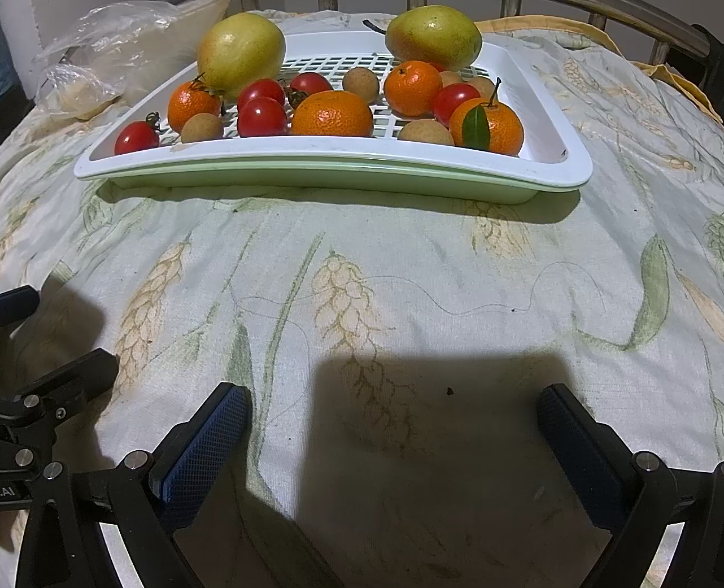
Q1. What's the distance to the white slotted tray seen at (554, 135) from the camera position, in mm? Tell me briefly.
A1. 150 mm or so.

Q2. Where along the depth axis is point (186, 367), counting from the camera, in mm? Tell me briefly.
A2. I'd say 116 mm.

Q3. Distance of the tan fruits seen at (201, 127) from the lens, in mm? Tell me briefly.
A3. Looks like 168 mm.

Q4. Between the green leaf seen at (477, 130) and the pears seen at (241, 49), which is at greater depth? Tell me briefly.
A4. The pears lies farther out.

